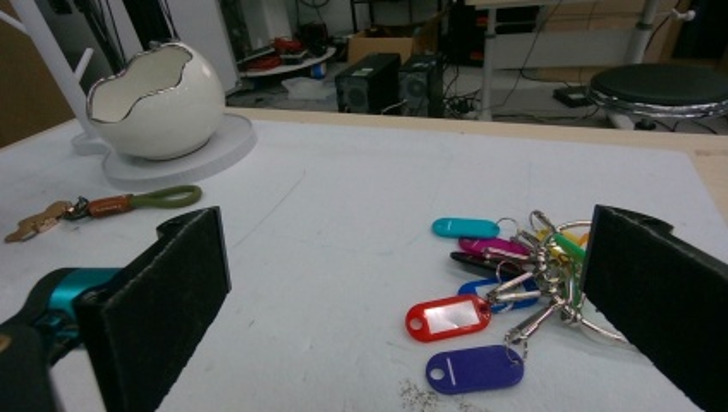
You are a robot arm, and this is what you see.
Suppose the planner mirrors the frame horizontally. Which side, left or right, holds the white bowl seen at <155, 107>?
right
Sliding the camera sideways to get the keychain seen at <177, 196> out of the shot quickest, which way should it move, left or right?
right
